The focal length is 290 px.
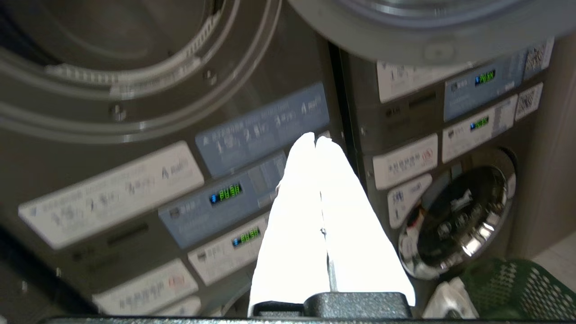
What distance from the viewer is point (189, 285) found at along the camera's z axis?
0.673 metres

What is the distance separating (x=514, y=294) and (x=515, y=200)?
0.416m

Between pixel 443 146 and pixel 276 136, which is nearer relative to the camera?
pixel 276 136

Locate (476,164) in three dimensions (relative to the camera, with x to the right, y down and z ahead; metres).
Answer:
(0.588, -0.002, 0.926)

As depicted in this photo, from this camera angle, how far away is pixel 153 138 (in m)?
0.506

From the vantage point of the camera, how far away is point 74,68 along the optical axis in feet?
1.492

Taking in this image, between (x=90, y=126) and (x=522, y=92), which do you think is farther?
(x=522, y=92)

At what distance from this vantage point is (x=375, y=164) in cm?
77.1

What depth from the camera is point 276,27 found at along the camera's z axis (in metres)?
0.529

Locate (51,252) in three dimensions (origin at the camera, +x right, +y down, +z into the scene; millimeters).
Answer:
(-424, 155, 520)

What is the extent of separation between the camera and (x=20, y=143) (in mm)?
435

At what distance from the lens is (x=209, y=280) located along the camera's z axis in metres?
0.689

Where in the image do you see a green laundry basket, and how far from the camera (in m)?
[508, 283], 1.209 m

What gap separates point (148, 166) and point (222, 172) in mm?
135

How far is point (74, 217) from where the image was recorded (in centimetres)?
50.7

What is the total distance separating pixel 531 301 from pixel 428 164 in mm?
877

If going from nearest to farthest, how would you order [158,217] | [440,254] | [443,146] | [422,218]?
[158,217] < [443,146] < [422,218] < [440,254]

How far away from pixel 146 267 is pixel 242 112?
1.243ft
